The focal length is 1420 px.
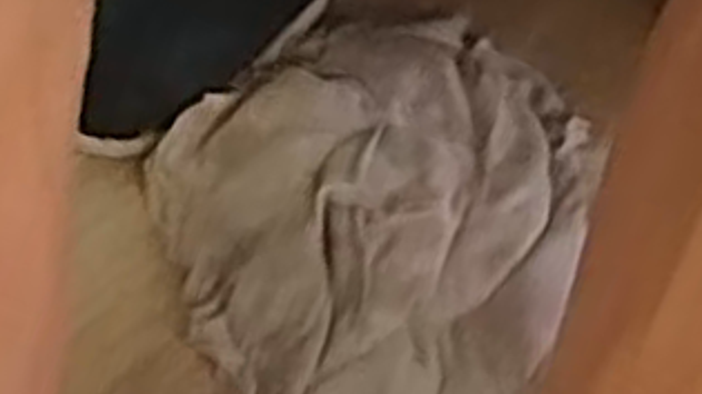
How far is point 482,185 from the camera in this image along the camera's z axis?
528 mm

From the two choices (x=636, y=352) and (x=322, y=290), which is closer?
(x=636, y=352)

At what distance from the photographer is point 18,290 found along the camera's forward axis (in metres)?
0.398

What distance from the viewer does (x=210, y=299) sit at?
0.515 m

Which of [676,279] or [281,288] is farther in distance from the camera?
[281,288]

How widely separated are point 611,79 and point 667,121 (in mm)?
245

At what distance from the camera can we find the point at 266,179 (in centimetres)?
52.3

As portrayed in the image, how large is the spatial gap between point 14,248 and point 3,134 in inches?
1.32

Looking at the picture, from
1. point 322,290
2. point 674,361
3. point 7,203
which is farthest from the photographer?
point 322,290

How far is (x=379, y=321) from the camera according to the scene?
506mm

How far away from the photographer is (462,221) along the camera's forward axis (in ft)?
1.717

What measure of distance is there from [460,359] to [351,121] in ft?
0.314

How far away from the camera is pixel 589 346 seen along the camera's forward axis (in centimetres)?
31.5

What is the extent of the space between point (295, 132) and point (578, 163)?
107 millimetres

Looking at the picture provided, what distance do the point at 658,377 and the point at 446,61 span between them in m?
0.258

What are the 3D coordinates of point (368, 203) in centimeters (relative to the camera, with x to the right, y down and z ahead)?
(0.6, 0.2, 51.4)

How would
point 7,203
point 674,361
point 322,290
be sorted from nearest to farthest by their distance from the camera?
1. point 674,361
2. point 7,203
3. point 322,290

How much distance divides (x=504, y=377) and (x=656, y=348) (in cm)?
21.1

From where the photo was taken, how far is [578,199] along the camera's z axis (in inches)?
20.98

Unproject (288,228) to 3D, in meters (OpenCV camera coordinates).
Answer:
(-0.023, 0.011, 0.514)

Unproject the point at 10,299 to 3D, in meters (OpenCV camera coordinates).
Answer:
(-0.097, 0.029, 0.396)

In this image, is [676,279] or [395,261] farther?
[395,261]

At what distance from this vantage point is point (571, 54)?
0.557m
